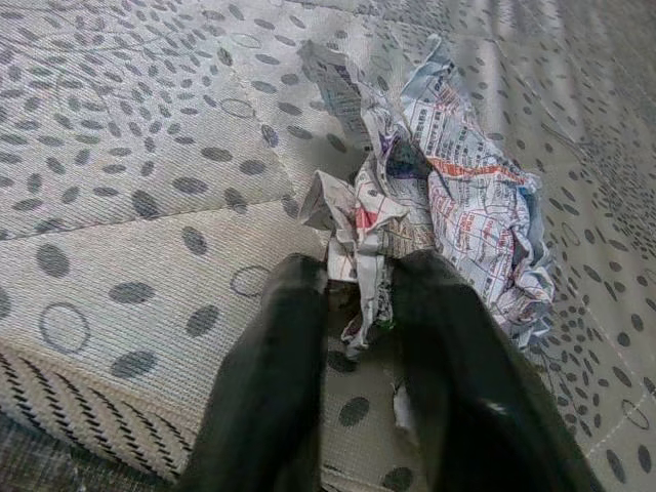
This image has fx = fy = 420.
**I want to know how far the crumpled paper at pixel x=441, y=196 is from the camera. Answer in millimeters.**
~126 millimeters

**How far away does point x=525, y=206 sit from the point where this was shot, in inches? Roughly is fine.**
~5 inches

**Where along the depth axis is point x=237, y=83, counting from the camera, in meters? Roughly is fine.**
~0.14 meters

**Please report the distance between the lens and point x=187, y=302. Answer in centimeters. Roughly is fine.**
~10 centimeters

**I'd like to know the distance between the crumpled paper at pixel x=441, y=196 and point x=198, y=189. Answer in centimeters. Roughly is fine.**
~7 centimeters

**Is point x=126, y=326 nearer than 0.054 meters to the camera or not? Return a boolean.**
false

